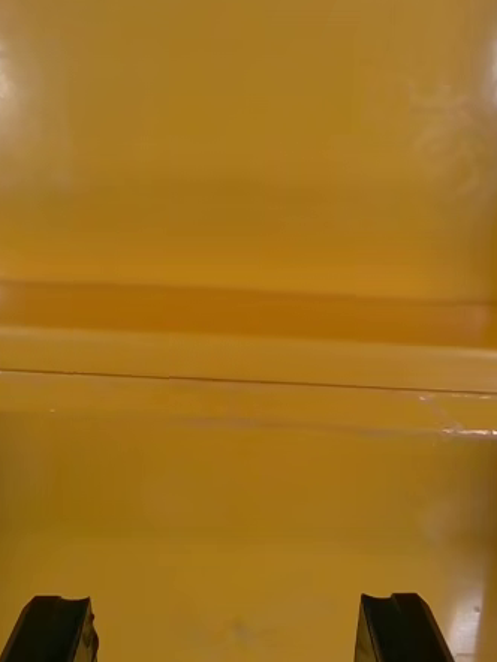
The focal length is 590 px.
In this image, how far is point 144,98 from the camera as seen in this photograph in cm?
23.7

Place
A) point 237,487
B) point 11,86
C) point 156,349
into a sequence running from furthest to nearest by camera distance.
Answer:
point 237,487 → point 11,86 → point 156,349

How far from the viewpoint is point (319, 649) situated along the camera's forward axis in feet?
0.959

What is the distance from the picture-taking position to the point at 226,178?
0.802 feet

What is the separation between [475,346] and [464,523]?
0.384 ft

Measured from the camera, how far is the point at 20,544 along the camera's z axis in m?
0.277

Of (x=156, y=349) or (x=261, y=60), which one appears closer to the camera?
(x=156, y=349)

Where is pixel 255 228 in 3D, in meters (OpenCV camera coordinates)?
(0.003, -0.043, 0.249)

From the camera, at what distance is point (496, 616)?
0.291 m

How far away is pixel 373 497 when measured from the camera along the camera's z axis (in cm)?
27.6

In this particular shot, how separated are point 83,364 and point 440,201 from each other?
160mm

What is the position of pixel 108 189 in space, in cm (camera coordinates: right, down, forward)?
(-5.8, -5.9, 24.4)

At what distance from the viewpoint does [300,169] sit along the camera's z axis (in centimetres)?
24.4

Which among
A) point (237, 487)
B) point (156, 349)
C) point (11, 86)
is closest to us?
point (156, 349)

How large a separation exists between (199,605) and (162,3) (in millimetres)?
268

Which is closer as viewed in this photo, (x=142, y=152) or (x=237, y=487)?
(x=142, y=152)

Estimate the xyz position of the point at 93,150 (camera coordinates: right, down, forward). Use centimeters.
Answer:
(-6.4, -7.4, 24.1)

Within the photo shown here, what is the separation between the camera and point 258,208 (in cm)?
24.7

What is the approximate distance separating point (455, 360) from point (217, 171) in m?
0.120

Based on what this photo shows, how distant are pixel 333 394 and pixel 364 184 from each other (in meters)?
0.097

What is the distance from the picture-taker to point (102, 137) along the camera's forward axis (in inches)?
9.43

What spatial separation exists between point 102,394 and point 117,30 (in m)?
0.145

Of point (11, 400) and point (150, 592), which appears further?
point (150, 592)
